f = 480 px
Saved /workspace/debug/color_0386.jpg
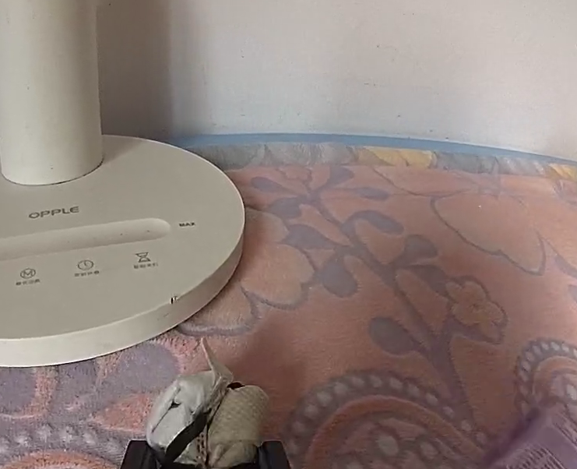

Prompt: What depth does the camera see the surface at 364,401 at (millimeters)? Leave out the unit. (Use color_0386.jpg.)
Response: 148

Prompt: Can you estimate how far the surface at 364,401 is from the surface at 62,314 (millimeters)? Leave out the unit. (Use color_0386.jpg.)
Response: 100

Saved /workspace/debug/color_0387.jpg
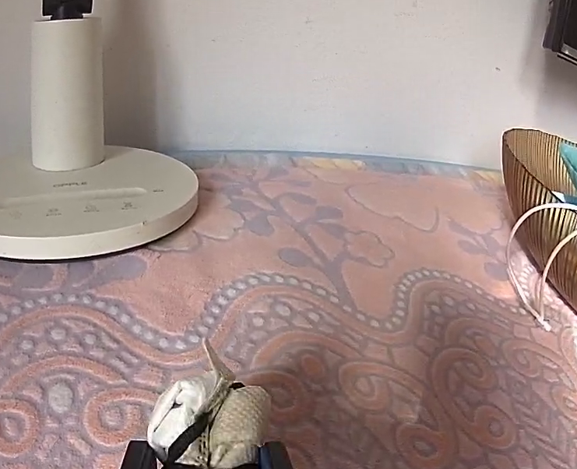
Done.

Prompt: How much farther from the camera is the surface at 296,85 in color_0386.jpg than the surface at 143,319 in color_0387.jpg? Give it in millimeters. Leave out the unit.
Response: 106

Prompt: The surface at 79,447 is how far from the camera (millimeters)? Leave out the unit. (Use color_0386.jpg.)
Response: 116

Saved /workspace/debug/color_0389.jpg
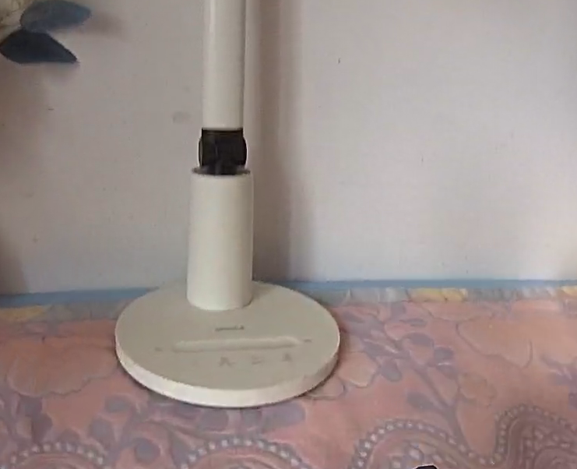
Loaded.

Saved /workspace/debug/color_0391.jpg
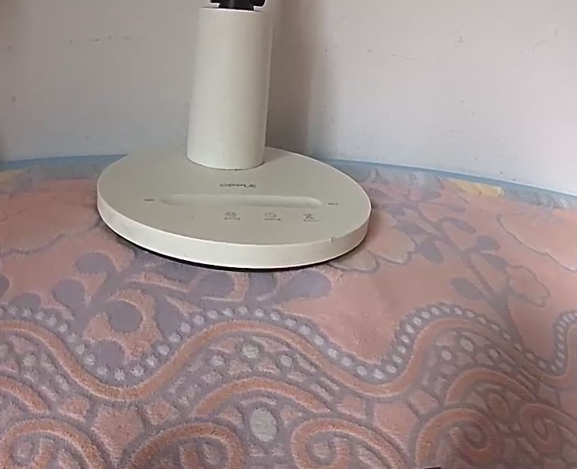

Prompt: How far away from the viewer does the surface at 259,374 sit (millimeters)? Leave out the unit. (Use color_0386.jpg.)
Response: 149

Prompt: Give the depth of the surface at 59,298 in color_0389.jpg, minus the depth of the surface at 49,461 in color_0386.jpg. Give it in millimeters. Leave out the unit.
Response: 283

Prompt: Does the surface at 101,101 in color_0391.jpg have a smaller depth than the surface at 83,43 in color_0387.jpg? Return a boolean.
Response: False

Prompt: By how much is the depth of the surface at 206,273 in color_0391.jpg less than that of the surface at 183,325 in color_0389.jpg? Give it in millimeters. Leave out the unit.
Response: 103

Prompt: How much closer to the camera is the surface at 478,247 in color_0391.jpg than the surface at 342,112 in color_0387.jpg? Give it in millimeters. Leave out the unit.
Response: 145

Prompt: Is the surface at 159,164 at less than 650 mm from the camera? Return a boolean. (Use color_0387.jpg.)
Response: True

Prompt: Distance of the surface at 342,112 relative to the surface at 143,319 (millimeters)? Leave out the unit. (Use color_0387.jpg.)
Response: 300

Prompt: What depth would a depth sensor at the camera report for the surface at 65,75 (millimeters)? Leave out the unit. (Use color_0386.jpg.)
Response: 178

